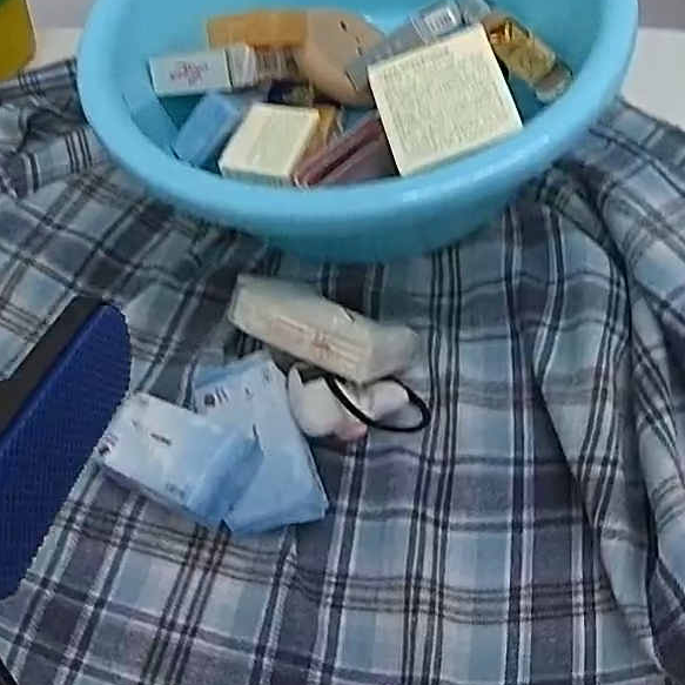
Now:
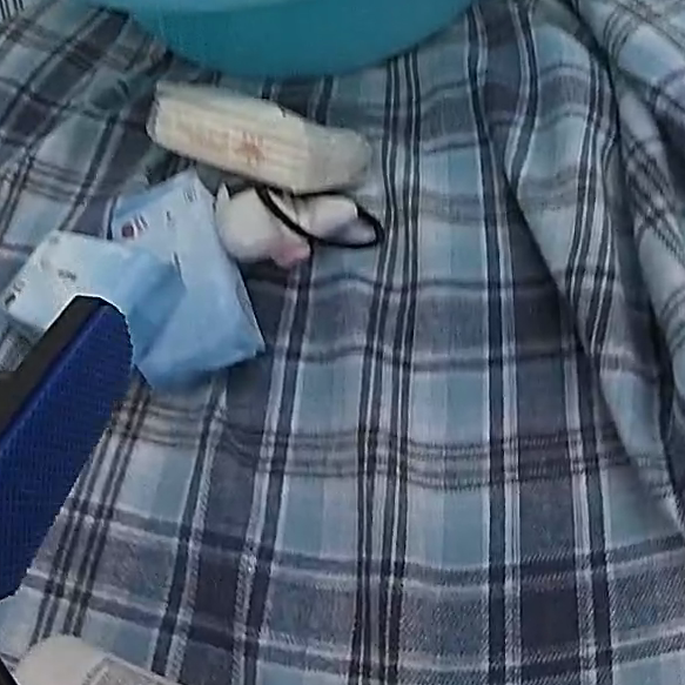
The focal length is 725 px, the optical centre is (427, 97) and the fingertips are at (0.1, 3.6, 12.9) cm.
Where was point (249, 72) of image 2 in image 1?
[309, 255]
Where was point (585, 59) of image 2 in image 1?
[606, 266]
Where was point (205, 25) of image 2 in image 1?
[277, 235]
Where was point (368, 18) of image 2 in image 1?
[420, 226]
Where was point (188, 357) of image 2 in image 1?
[266, 515]
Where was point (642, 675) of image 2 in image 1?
out of view
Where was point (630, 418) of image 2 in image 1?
[622, 577]
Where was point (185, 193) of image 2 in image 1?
[262, 374]
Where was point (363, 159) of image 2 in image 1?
[412, 347]
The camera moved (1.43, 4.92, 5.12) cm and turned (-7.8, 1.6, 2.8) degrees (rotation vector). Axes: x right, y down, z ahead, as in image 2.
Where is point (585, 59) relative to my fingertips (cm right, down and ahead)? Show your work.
In image 1: (606, 266)
Lens distortion: too large to triangulate
Estimated depth: about 31.1 cm
Right of the camera = (x - centre x) * depth / focal length = (585 - 427) * 31.1 / 725 = 6.8 cm
Down from the camera = (y - centre y) * depth / focal length = (59 - 97) * 31.1 / 725 = -1.6 cm
Offset = (right, down, depth) - fingertips = (6.8, -1.6, 31.1) - (0.1, 3.6, 12.9) = (6.7, -5.2, 18.2) cm
If I closed now, would that point be between the fingertips? no
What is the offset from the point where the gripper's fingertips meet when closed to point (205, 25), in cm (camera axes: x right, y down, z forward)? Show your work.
In image 1: (277, 235)
Lens distortion: small
Without the rotation = (277, 235) rotated by (7.8, -1.6, -2.8) degrees = (263, 143)
Disparity in y = 143 - 25 = 118 px
Pixels from centre = 143 - 97 = 46 px
Depth = (focal length * move down - pixels from centre * move ahead) / disparity = (725 * 4.92 - 46 * 5.12) / 118 = (3567 - 235.52) / 118 = 3331.48 / 118 = 28.2 cm
Right of the camera: about -9.0 cm
Down from the camera: about -2.9 cm
Offset = (right, down, depth) - fingertips = (-9.0, -2.9, 28.2) - (0.1, 3.6, 12.9) = (-9.1, -6.5, 15.3) cm
If I closed now, would that point be between the fingertips? no
